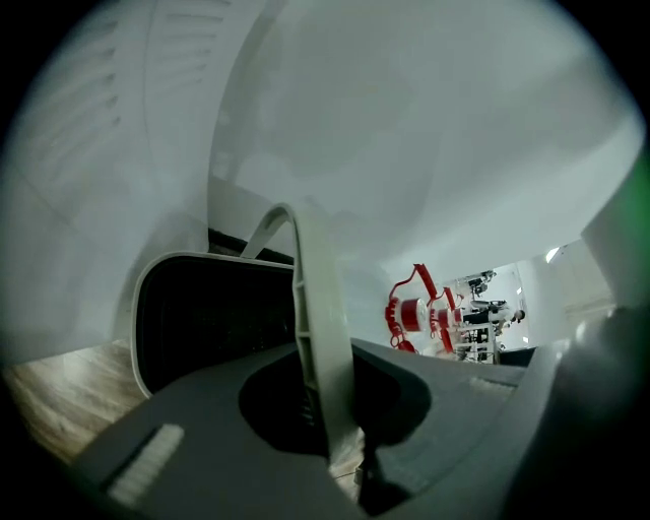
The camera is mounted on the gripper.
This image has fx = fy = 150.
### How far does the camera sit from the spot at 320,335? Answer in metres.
0.079

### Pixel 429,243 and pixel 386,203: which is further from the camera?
pixel 429,243

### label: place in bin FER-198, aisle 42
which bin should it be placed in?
it should go in bin FER-198.

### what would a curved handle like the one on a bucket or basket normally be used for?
it's for gripping so you can lift or carry the thing it's attached to.

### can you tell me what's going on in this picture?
it's a wide-angle close-up with a curved pale piece in the middle, a black panel with a light rim to its left, big smooth white surfaces around it, and some red and white objects in a bright room behind.

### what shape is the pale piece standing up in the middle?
a curved, hooked arch

